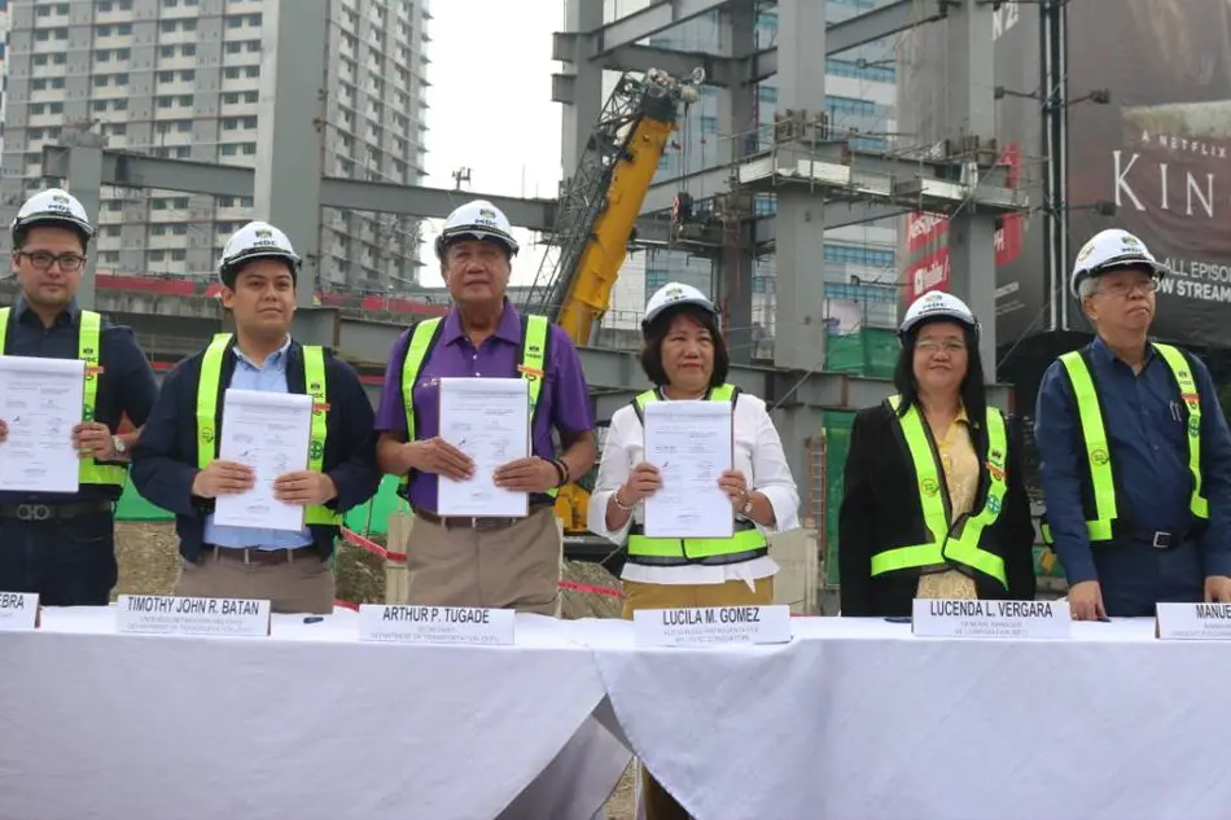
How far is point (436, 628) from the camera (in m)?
2.881
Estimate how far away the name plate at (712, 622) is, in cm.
294.3
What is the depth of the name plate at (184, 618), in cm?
289.1
